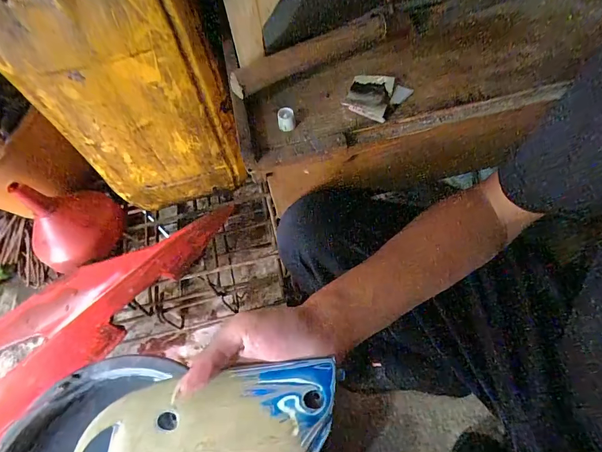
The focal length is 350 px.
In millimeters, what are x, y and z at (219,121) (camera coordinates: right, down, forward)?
(-112, -144, 487)

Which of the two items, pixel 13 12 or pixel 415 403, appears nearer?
pixel 13 12

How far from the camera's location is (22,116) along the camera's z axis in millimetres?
464

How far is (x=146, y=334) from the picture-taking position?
721mm

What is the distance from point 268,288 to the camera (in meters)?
0.75

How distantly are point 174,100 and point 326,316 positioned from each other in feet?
1.04

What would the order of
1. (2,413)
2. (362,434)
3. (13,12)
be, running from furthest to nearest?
(362,434) > (2,413) > (13,12)

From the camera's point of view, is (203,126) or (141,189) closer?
(203,126)

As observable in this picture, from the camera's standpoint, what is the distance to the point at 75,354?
492mm

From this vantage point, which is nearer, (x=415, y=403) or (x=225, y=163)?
(x=225, y=163)

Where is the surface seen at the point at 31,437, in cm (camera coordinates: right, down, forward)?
(-32.5, 25.5, 42.6)

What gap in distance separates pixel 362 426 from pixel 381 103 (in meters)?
0.56

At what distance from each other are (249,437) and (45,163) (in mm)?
500

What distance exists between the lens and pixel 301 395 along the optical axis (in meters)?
0.26

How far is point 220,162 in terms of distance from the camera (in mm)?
546

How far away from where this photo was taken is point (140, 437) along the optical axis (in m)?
0.25

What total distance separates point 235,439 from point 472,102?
0.37 meters

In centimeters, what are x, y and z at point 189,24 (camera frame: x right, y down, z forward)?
(-11.4, -20.6, 36.2)

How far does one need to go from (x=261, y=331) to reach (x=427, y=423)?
536mm

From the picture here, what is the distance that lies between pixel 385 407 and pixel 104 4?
717 millimetres

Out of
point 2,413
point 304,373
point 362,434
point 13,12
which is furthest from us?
point 362,434

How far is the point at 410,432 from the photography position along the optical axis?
2.073 ft

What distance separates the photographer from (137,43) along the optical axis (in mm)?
362
